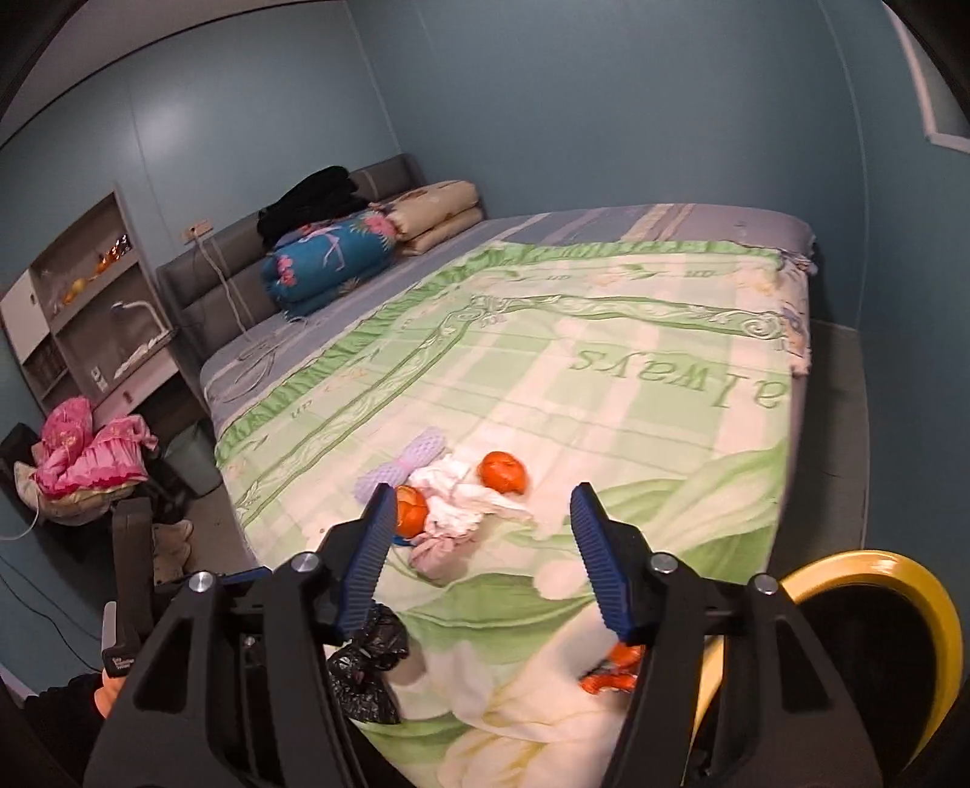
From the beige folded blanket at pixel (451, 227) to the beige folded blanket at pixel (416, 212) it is 242 mm.
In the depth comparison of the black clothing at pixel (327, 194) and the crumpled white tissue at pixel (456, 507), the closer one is the crumpled white tissue.
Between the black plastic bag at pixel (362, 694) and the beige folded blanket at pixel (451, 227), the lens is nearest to the black plastic bag.
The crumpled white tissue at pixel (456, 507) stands 51 mm high.
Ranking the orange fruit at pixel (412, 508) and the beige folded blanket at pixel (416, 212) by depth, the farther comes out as the beige folded blanket.
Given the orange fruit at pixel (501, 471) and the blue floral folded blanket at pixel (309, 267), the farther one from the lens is the blue floral folded blanket.
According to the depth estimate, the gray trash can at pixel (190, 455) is 1335 mm from the camera.
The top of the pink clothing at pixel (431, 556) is 36 mm above the bed.
